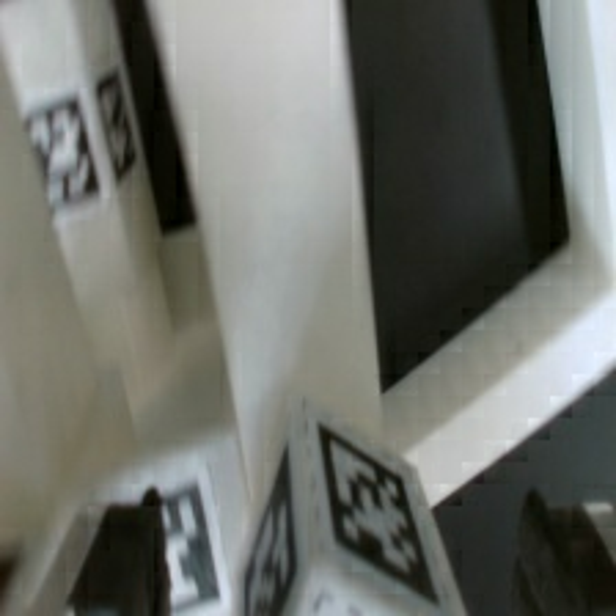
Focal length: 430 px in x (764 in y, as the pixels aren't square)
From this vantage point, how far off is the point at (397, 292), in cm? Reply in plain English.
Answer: The point at (397, 292) has a depth from the camera of 19.7 cm.
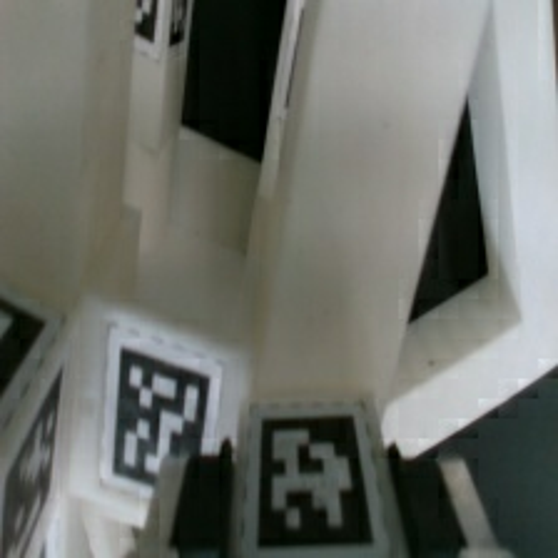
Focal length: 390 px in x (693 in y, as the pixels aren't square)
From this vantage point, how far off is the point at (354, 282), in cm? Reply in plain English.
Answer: The point at (354, 282) has a depth from the camera of 10.3 cm.
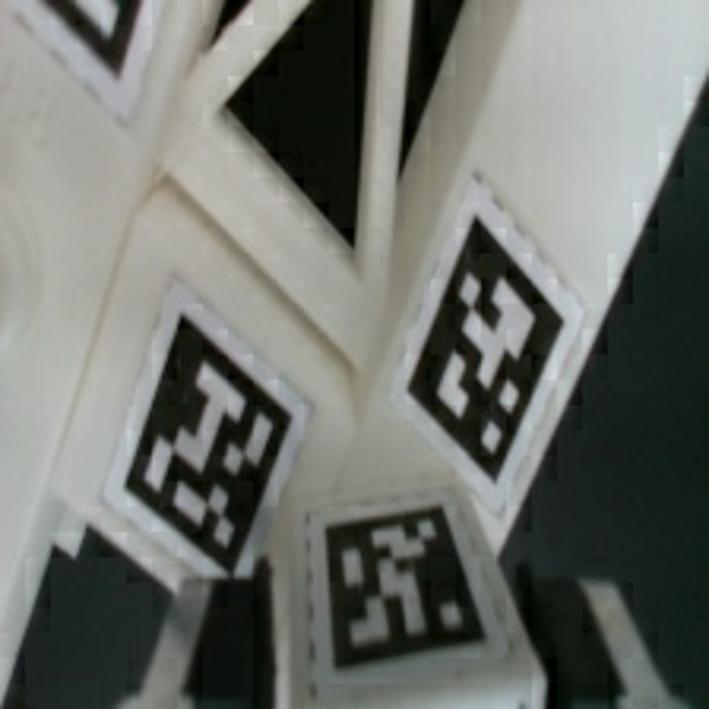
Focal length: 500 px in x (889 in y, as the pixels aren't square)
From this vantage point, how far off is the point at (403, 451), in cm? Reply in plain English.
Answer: The point at (403, 451) has a depth from the camera of 8.3 cm.
